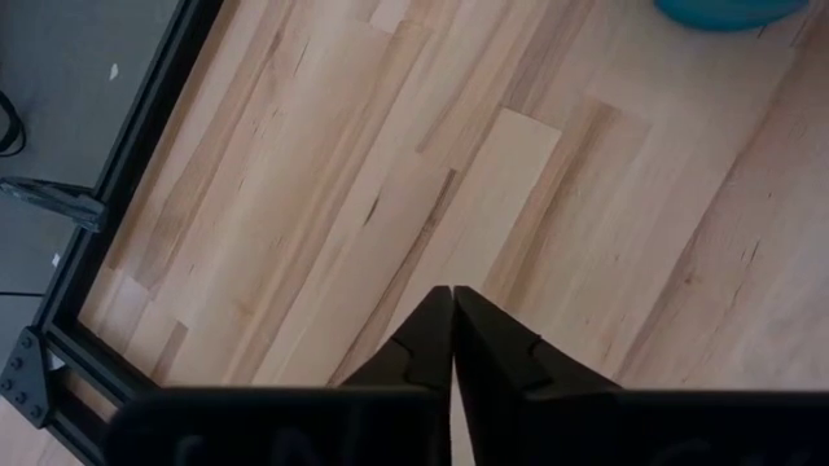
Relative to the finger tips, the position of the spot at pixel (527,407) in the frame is lower.
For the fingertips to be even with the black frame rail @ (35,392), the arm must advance 18.0 centimeters.
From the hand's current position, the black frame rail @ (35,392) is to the left.
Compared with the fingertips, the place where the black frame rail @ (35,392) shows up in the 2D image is lower.
